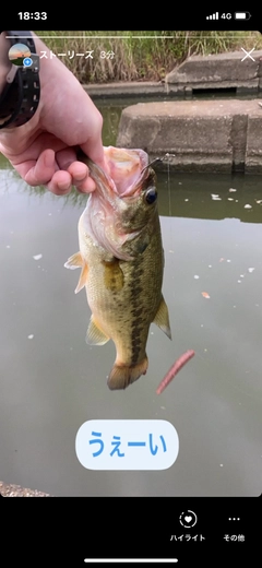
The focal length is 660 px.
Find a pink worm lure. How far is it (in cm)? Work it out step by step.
Pixel: (175, 370)
Endpoints: (156, 393), (191, 350)
Span in the image = √((191 - 156)² + (393 - 350)²) = 55 px
Physical span ≈ 6.5 cm
Depth = focal length × physical span / span in the image = 660 × 6.5 / 55 = 78.0 cm
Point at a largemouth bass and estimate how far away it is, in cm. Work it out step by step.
Pixel: (121, 260)
Endpoints: (119, 149), (123, 387)
Span in the image = √((123 - 119)² + (387 - 149)²) = 238 px
Physical span ≈ 20.9 cm
Depth = focal length × physical span / span in the image = 660 × 20.9 / 238 = 58.0 cm
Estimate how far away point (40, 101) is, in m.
0.484
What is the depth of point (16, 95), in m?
0.469
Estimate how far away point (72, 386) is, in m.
0.794
